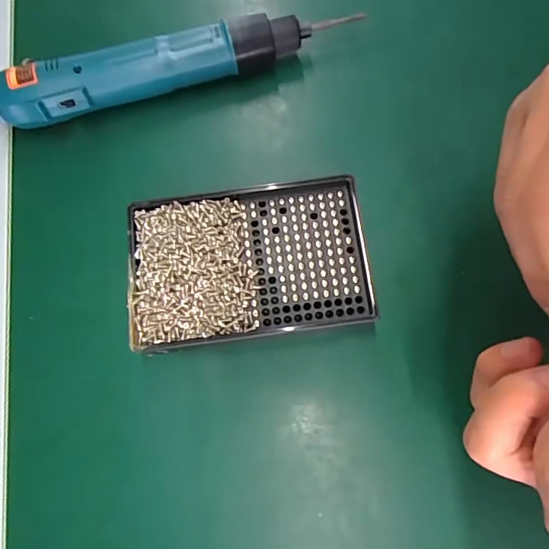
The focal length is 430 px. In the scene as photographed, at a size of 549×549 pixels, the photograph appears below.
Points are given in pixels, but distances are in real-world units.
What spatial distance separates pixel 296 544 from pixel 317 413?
0.228ft

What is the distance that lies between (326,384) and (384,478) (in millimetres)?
59

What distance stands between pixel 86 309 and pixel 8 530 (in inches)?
5.01

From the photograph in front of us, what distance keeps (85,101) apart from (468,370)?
285 millimetres

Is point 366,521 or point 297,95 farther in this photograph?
point 297,95

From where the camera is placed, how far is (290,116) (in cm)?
30.0

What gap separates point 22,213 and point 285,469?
0.230m

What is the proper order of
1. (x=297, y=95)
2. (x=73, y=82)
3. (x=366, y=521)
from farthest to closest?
(x=297, y=95) > (x=73, y=82) > (x=366, y=521)

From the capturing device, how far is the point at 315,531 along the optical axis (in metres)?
0.235

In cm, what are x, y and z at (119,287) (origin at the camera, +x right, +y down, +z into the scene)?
(-10.2, 0.8, 28.0)

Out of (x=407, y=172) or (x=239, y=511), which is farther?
(x=407, y=172)

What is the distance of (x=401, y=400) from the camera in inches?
9.74

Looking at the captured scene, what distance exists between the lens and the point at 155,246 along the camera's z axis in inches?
9.79

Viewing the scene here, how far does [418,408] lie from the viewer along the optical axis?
0.244 meters

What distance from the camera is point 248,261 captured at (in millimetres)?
254

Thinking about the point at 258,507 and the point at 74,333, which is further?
the point at 74,333

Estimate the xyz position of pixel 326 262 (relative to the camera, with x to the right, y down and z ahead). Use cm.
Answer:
(3.1, -0.7, 25.2)

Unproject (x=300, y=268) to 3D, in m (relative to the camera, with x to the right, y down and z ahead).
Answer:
(0.015, -0.004, 0.252)

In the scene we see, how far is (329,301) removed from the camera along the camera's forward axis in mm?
248

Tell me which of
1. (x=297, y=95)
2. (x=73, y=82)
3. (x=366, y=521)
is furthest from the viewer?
(x=297, y=95)

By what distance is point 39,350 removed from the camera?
0.257 metres

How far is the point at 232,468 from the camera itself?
0.802 feet

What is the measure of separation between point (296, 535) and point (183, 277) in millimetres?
156
